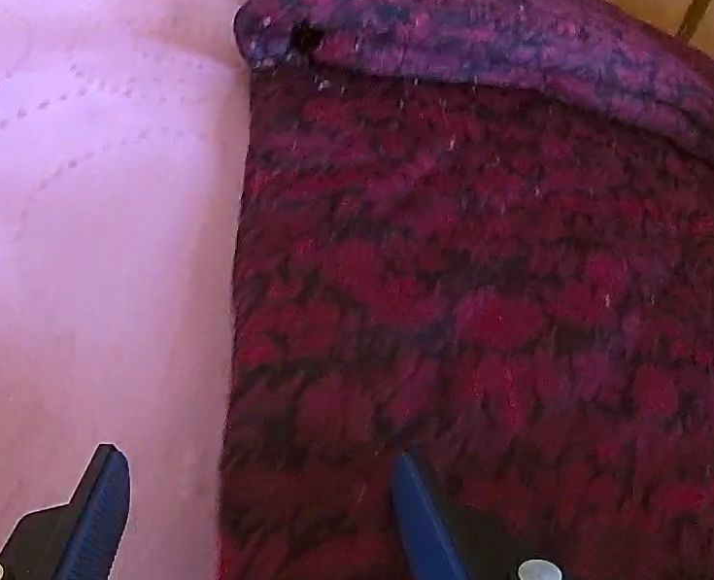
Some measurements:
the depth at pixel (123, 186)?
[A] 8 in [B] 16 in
[A] 8 in
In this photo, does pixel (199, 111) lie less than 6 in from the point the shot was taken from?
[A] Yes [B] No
[B] No
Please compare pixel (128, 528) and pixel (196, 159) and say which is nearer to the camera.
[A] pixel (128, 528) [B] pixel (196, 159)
[A] pixel (128, 528)
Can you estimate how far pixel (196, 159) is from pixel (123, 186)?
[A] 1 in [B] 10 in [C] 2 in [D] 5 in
[A] 1 in
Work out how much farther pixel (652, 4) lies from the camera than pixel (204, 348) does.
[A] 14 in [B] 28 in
[A] 14 in
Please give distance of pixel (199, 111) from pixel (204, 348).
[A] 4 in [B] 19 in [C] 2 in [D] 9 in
[A] 4 in
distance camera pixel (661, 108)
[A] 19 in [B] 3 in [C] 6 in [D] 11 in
[D] 11 in
